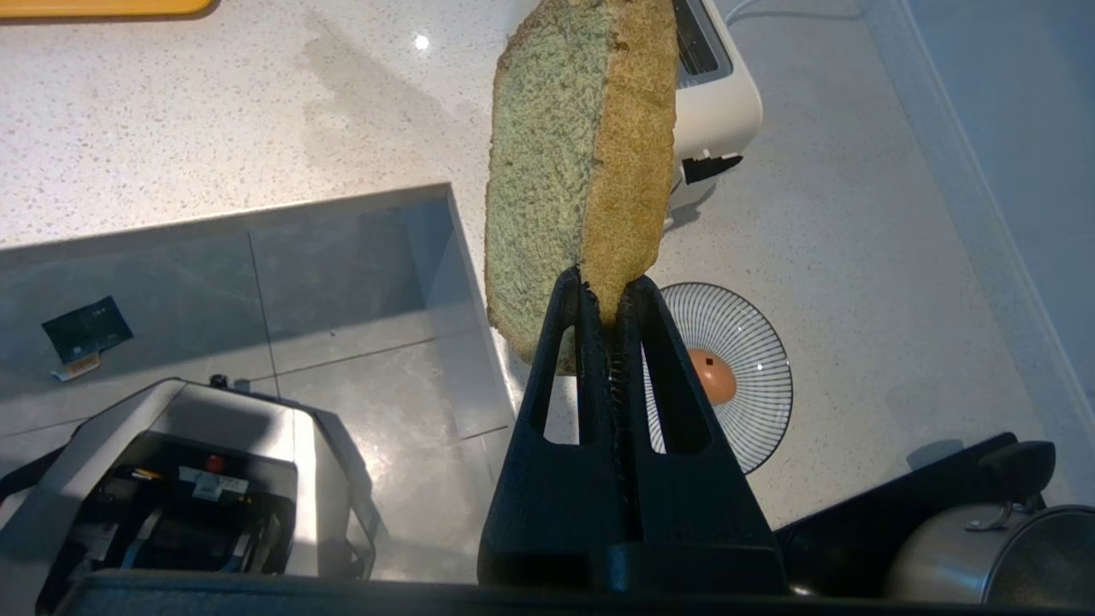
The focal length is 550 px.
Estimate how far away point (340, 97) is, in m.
0.512
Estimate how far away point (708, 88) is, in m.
0.407
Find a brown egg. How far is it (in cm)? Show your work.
Position in the image: (716, 375)
Endpoints: (704, 350), (727, 401)
Span in pixels = √((727 - 704)² + (401 - 350)²) = 56 px
Physical span ≈ 4.9 cm
Depth = focal length × physical span / span in pixels = 550 × 4.9 / 56 = 48.1 cm
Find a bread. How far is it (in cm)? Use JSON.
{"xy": [583, 118], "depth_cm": 12.7}
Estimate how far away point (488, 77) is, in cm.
55.3
